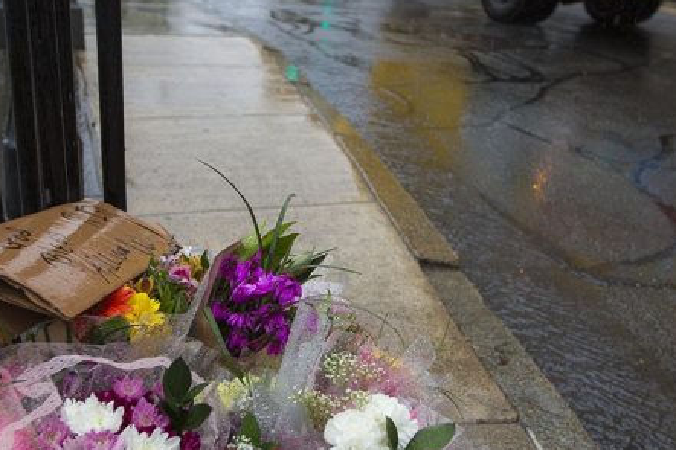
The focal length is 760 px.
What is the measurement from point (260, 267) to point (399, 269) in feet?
5.38

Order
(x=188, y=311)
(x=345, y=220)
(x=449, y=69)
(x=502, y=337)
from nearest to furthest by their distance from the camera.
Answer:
(x=188, y=311), (x=502, y=337), (x=345, y=220), (x=449, y=69)

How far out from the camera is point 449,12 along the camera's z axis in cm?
1181

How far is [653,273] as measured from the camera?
147 inches

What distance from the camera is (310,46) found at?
8473 mm

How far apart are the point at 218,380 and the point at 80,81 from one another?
508 cm

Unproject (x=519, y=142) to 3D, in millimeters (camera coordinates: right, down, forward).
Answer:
(1326, -595, 5551)

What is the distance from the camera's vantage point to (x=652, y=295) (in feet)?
11.5

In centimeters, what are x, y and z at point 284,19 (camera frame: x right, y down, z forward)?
(-71, -275, 1026)

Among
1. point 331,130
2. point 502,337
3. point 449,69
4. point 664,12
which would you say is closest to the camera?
point 502,337

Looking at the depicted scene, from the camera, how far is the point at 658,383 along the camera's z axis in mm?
2857

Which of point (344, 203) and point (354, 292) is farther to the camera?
point (344, 203)

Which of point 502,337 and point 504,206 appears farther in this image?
point 504,206

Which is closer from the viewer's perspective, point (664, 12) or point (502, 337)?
point (502, 337)

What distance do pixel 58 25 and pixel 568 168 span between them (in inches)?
150

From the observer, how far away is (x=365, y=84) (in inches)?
273

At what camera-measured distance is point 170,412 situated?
49.3 inches

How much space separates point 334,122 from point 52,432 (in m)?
4.45

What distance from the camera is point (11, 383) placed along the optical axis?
50.2 inches

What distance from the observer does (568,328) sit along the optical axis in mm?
3192

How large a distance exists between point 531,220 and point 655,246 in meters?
0.66

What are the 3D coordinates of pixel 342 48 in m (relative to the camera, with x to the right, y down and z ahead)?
(0.05, -1.96, 8.50)

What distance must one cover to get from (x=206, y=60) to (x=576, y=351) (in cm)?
488
